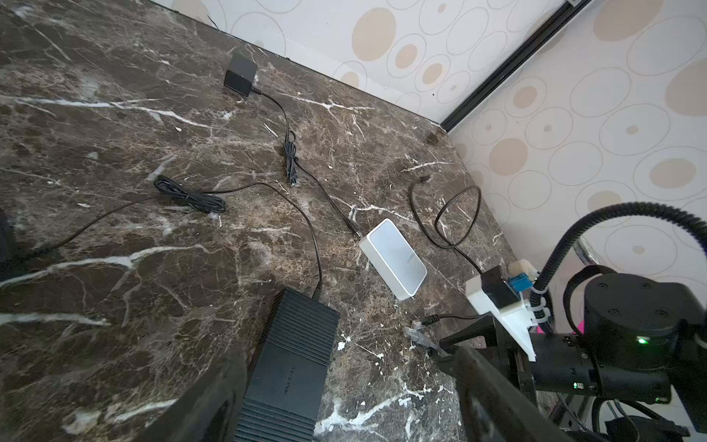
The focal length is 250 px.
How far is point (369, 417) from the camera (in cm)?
26.1
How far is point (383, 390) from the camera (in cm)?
28.3
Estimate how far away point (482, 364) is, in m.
0.081
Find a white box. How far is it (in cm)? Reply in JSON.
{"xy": [391, 255], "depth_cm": 36.1}
